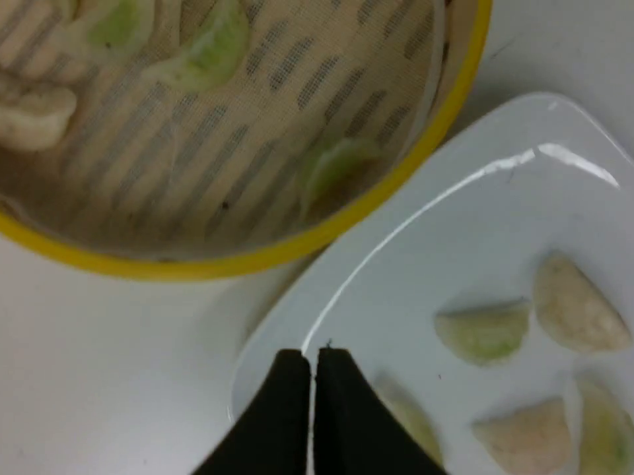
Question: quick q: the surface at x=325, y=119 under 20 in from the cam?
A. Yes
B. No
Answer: A

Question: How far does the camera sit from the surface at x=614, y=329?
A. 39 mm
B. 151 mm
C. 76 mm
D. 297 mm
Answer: D

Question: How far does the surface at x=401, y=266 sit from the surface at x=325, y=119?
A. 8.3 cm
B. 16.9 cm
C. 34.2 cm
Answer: A

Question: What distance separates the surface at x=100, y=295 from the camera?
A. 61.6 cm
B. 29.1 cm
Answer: B

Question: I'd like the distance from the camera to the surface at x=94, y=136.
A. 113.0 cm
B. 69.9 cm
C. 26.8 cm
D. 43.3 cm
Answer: C

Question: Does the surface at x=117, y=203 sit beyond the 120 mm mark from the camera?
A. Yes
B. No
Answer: A

